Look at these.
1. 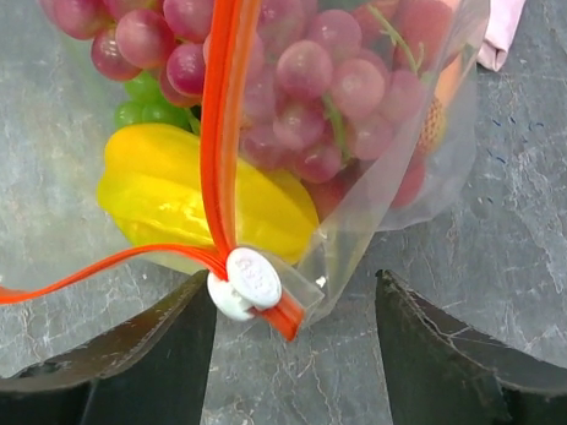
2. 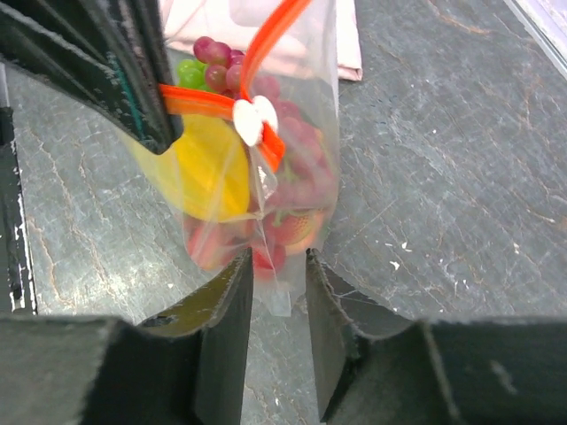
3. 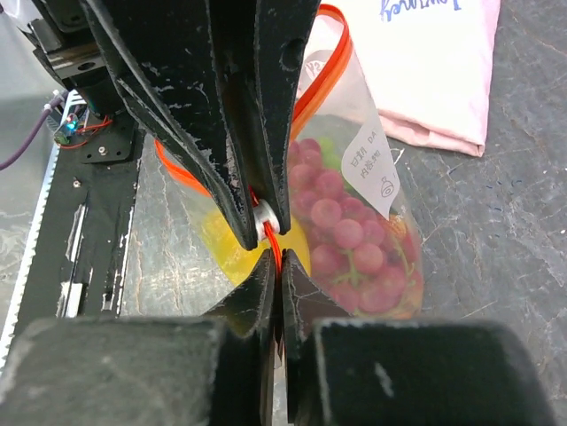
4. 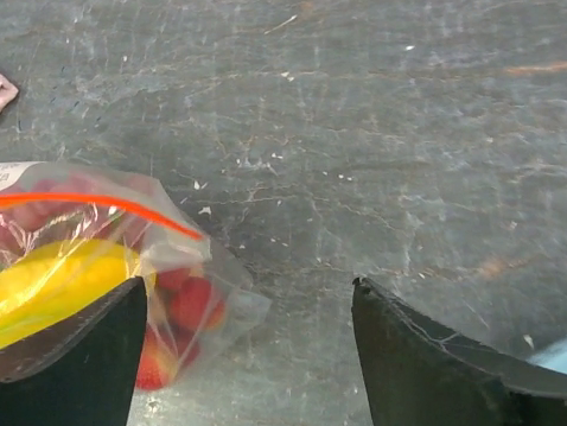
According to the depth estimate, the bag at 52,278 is 9 inches from the camera.
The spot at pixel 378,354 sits 5 inches from the camera.
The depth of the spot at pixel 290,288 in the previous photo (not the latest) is 4 inches.
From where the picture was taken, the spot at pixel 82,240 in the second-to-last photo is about 16 inches away.
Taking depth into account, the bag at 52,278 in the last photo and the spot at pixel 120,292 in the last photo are 5 inches apart.
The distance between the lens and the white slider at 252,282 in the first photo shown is 5 inches.
